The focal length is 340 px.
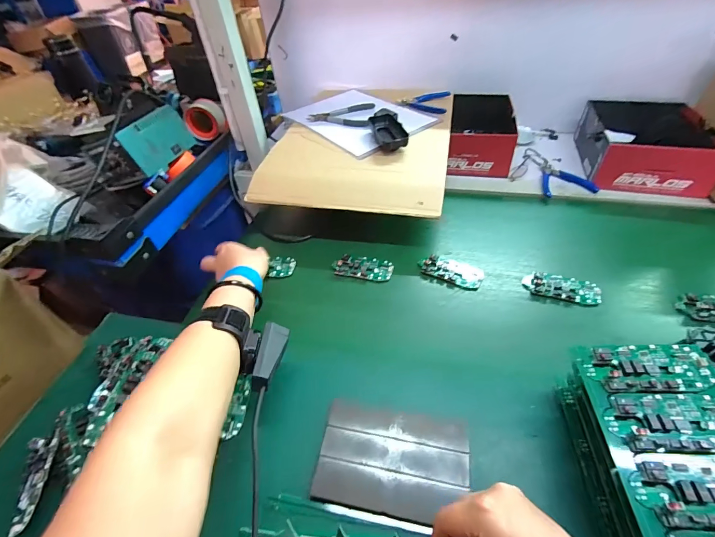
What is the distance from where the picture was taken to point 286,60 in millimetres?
835

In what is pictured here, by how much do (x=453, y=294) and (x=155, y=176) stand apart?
554 mm

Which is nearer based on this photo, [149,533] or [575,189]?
[149,533]

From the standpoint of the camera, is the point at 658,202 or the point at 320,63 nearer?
the point at 658,202

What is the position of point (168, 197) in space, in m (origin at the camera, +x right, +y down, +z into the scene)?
(-0.333, -0.126, 0.601)

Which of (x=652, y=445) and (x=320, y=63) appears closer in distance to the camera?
(x=652, y=445)

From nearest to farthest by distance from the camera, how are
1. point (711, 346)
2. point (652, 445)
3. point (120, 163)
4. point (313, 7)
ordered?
point (652, 445), point (711, 346), point (120, 163), point (313, 7)

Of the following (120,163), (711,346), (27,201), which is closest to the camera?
(711,346)

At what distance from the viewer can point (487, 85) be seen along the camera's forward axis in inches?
33.37

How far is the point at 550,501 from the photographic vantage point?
311 mm

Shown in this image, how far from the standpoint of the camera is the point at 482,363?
43.2 cm

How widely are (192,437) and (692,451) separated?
1.256ft

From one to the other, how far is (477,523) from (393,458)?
0.383 ft

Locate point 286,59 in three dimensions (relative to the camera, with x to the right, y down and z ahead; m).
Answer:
(-0.174, -0.512, 0.834)

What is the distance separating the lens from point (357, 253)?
575mm

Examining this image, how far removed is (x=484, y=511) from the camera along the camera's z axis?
9.41 inches

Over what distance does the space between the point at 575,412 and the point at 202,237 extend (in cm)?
79.2

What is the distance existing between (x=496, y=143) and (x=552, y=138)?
0.229 meters

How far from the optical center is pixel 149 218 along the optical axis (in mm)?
559

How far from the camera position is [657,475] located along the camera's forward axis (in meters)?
0.254

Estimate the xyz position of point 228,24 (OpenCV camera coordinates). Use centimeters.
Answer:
(-21.7, -41.0, 57.3)

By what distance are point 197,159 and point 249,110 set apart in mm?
141

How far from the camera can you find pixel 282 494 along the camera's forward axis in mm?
335
